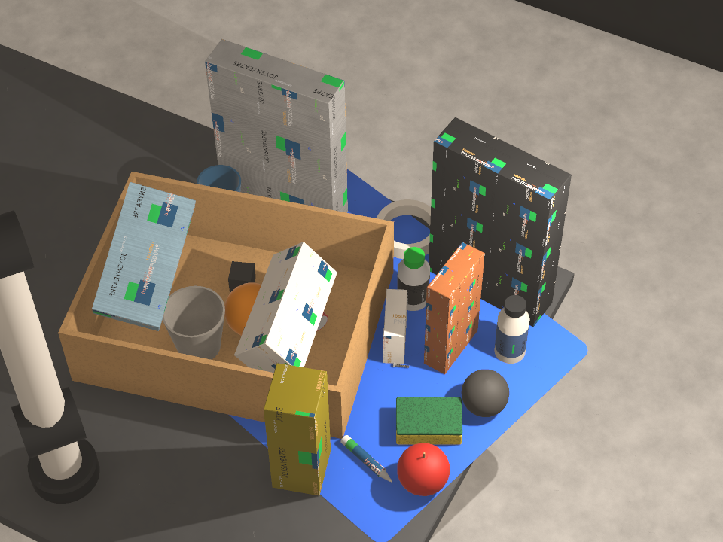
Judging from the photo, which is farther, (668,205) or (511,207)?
(668,205)

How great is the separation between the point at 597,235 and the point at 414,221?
91.3 centimetres

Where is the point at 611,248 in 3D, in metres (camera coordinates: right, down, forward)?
(0.514, -0.046, 3.164)

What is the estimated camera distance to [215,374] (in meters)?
2.084

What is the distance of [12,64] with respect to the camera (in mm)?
2582

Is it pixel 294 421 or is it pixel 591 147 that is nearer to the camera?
pixel 294 421

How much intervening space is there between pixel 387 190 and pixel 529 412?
24.30 inches

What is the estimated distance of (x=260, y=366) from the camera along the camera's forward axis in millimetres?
2110

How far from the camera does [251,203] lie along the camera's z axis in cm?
225.1

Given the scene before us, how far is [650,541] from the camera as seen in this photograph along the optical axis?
2.760m

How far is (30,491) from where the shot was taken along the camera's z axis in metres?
2.089

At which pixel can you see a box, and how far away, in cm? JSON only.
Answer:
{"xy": [395, 326], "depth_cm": 216.4}

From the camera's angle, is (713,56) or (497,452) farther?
(713,56)

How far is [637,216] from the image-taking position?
321.5cm

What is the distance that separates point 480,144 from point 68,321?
0.615 meters

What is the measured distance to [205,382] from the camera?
2.106m

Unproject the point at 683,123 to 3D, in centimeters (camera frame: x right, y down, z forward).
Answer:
(70.6, -32.3, 337.1)

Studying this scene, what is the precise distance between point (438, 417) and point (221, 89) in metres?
0.562
